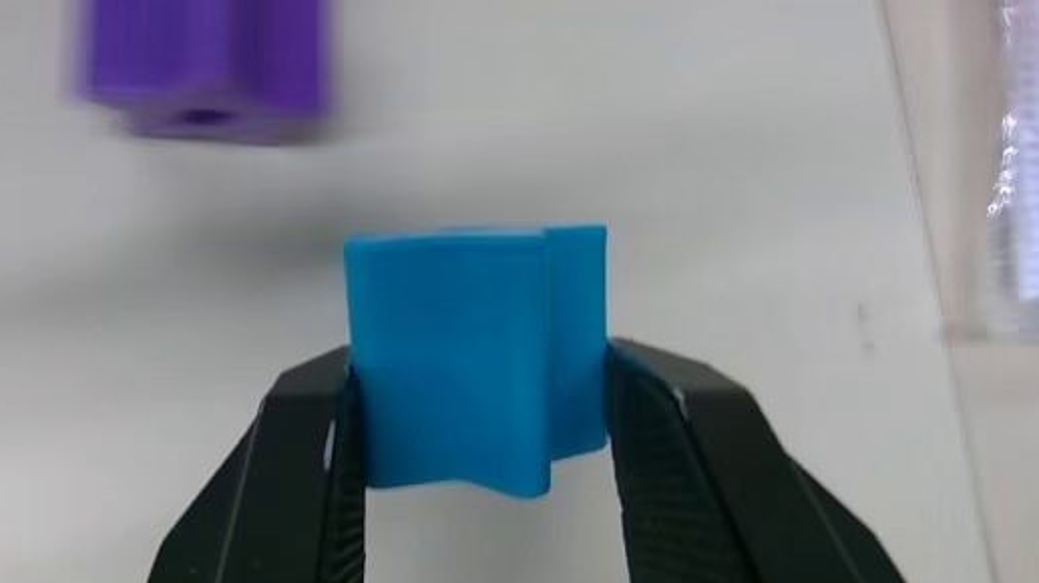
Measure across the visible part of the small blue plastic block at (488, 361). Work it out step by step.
Actual size ≈ 3.1 cm
Edges: (352, 361), (603, 361)
Apparent size = 603 - 352 = 251 px
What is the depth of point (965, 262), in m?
0.193
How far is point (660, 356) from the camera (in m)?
0.091
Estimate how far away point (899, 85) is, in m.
0.189
